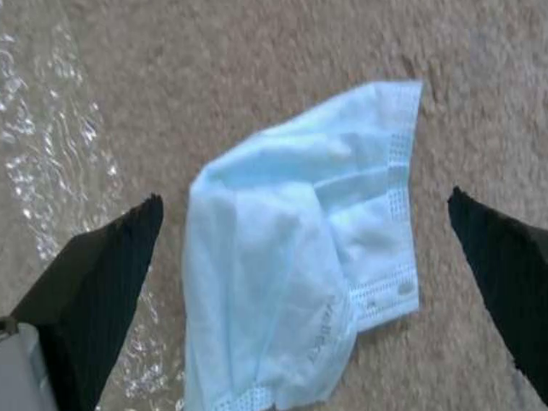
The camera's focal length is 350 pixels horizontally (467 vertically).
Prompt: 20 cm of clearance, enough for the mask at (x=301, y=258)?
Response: yes

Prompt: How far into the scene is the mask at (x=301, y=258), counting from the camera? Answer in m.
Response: 0.145 m

